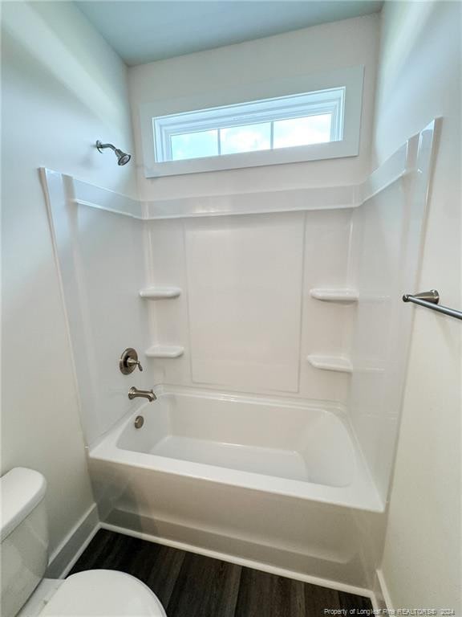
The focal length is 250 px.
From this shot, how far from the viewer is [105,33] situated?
4.19 ft

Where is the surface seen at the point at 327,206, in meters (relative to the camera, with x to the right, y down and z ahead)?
(0.56, -0.59, 1.44)

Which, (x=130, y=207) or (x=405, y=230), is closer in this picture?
(x=405, y=230)

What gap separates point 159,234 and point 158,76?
0.91 meters

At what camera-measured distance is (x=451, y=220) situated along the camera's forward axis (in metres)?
0.65

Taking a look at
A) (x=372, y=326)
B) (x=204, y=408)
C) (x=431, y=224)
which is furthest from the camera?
(x=204, y=408)

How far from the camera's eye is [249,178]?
1.53 metres

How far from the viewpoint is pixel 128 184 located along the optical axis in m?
1.58

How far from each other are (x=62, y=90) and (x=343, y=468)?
222 cm

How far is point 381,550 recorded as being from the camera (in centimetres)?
102

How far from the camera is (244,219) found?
5.14ft

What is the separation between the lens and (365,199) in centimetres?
130

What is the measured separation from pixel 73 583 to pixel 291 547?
86 cm

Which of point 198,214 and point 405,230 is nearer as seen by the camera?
point 405,230

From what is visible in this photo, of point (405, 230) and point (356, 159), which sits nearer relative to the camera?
point (405, 230)

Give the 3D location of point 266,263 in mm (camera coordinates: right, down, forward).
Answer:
(228, -290, 1589)

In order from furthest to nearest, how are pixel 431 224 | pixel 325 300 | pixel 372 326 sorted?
pixel 325 300 > pixel 372 326 > pixel 431 224

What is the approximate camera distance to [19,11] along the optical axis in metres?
0.92

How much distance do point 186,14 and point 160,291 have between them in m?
1.41

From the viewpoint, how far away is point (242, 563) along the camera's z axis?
1.18 m

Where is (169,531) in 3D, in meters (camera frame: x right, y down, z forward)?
(-0.31, 1.13, 1.26)

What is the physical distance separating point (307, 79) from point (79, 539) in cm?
266

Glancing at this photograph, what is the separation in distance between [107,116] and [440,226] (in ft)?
5.51
